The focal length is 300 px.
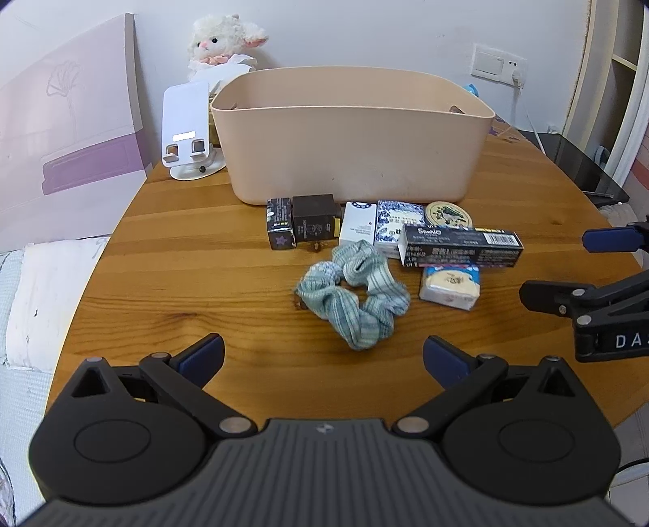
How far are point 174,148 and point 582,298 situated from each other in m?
0.434

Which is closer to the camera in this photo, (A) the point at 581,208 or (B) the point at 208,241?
(B) the point at 208,241

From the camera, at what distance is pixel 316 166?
10.92 inches

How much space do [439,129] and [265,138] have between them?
0.160m

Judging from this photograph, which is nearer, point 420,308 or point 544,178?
point 420,308

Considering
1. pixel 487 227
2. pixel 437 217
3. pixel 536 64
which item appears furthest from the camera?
pixel 536 64

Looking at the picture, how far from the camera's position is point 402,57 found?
1.829 ft

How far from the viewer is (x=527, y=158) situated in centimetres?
45.5

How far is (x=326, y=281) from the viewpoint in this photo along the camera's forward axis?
0.731ft

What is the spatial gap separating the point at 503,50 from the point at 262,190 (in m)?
0.726

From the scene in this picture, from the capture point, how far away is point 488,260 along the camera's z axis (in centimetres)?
23.5

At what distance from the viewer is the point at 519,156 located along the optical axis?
17.92 inches

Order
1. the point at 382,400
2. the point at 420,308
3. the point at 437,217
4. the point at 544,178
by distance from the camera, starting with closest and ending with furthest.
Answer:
the point at 382,400 → the point at 420,308 → the point at 437,217 → the point at 544,178

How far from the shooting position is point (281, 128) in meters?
0.244

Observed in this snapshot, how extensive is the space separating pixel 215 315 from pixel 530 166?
541mm

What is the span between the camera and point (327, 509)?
0.037m

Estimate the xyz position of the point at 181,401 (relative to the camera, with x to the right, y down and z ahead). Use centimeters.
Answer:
(-3.8, 3.6, 6.7)

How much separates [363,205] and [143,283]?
9.28 inches

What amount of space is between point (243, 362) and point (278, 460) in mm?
170

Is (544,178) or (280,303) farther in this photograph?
(544,178)

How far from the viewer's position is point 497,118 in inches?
23.75

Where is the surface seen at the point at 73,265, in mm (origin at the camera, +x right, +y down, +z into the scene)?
(-679, 3, 604)

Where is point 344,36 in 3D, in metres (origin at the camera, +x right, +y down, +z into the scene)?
(0.042, -0.494, 0.519)
